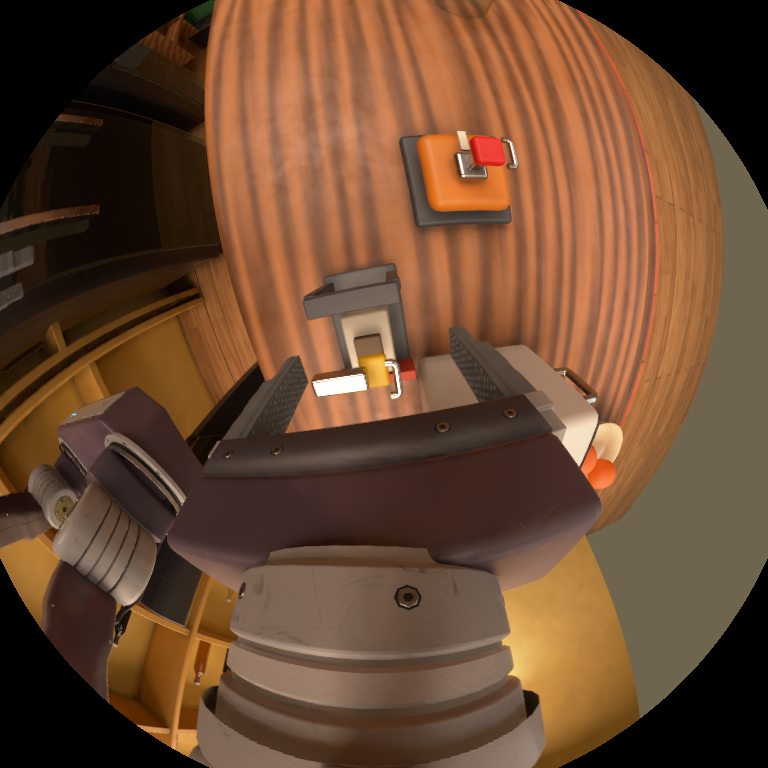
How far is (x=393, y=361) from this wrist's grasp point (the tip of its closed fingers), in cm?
7.7

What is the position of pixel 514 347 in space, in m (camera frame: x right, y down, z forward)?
(0.239, -0.067, 0.421)

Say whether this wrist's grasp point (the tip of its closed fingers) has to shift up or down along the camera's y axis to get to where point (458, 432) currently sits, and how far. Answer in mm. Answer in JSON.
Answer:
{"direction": "down", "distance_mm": 34}

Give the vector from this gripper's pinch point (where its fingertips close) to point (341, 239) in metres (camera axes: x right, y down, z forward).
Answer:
(-0.061, -0.209, 0.171)

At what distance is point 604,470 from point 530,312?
1.689 feet

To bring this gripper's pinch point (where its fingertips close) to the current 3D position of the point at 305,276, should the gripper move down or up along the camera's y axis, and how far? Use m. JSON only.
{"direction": "up", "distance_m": 0.158}

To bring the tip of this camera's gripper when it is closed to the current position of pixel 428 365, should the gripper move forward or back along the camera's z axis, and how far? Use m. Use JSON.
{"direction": "forward", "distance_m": 0.231}

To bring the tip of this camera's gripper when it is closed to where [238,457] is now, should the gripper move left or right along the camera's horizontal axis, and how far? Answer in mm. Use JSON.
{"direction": "left", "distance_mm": 41}

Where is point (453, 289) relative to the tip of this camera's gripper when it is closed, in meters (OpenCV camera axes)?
(0.123, -0.137, 0.210)

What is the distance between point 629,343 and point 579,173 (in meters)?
0.42

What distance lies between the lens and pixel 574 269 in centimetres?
35.8

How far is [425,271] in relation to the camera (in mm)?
381

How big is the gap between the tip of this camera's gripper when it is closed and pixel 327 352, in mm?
288

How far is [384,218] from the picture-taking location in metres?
0.34

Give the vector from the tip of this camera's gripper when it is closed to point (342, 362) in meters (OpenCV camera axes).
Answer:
(-0.070, -0.019, 0.279)

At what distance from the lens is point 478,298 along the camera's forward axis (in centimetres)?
40.1

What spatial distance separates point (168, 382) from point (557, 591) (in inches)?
195.67

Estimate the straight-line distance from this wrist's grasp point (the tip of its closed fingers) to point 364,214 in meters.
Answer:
0.29

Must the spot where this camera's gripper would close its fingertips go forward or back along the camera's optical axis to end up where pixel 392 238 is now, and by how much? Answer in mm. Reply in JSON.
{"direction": "forward", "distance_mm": 171}

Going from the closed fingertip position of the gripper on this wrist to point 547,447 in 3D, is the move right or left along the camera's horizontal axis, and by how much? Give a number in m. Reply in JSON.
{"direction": "right", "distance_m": 0.047}
